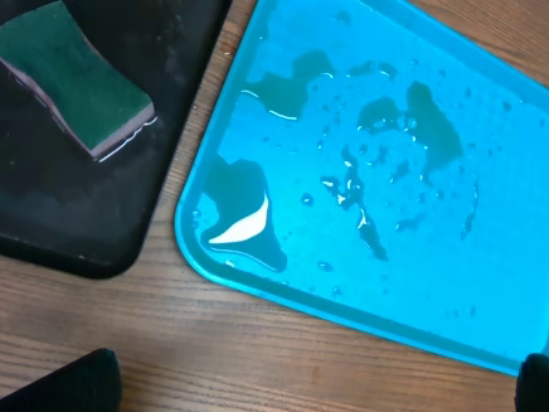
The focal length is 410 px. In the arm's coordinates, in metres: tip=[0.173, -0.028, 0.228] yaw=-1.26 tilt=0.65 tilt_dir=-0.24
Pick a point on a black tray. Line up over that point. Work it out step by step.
Black tray: at (16, 197)
Where the gripper would land: (204, 295)
Gap right in the picture: about -0.126 m
Gap up in the picture: about 0.069 m
Picture right, in the arm's axes = (cos(yaw), sin(yaw)) = (cos(-1.26), sin(-1.26)) = (0.306, -0.952)
Picture up, in the arm's axes = (-sin(yaw), cos(yaw)) = (0.952, 0.306)
Move = gap right * picture right + gap up * picture up = -0.126 * (0.306, -0.952) + 0.069 * (0.952, 0.306) = (0.027, 0.141) m
Target = tip + move = (0.173, -0.028) + (0.027, 0.141) = (0.200, 0.113) m
Length of the move = sqrt(0.027^2 + 0.141^2) = 0.144 m
Lined up already (within 0.02 m)? 0.144 >= 0.02, so no
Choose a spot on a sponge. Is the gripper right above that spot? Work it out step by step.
Sponge: at (100, 107)
Where the gripper would land: (204, 295)
Gap right in the picture: about -0.075 m
Gap up in the picture: about 0.128 m
Picture right, in the arm's axes = (cos(yaw), sin(yaw)) = (cos(-1.26), sin(-1.26)) = (0.306, -0.952)
Picture up, in the arm's axes = (-sin(yaw), cos(yaw)) = (0.952, 0.306)
Move = gap right * picture right + gap up * picture up = -0.075 * (0.306, -0.952) + 0.128 * (0.952, 0.306) = (0.099, 0.111) m
Target = tip + move = (0.173, -0.028) + (0.099, 0.111) = (0.272, 0.083) m
Length of the move = sqrt(0.099^2 + 0.111^2) = 0.149 m
Lined up (within 0.02 m)? 0.149 >= 0.02, so no
